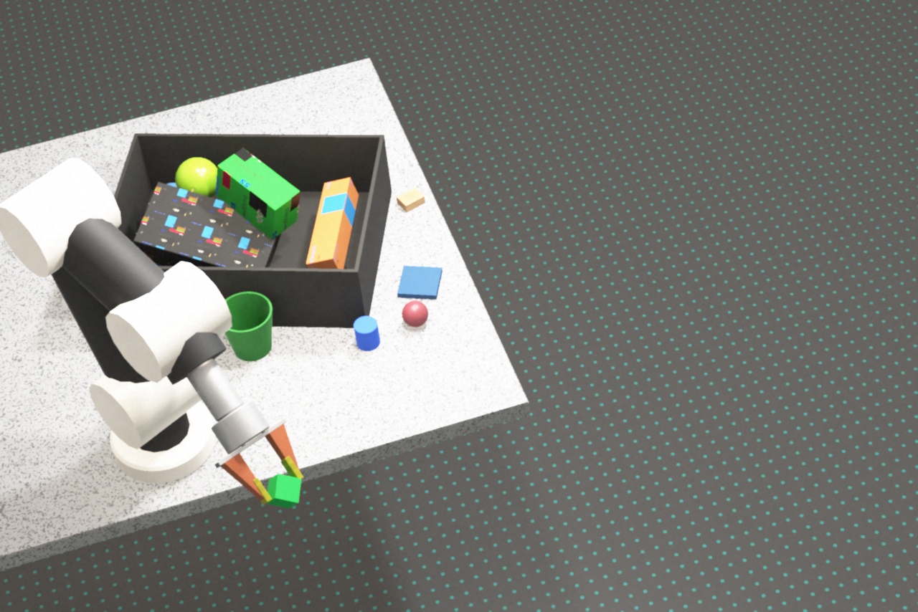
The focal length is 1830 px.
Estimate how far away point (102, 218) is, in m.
2.364
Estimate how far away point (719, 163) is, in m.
3.999
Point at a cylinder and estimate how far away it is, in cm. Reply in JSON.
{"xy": [366, 333], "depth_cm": 267.2}
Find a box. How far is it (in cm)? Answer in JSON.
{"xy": [333, 225], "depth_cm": 277.6}
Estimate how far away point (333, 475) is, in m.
3.481
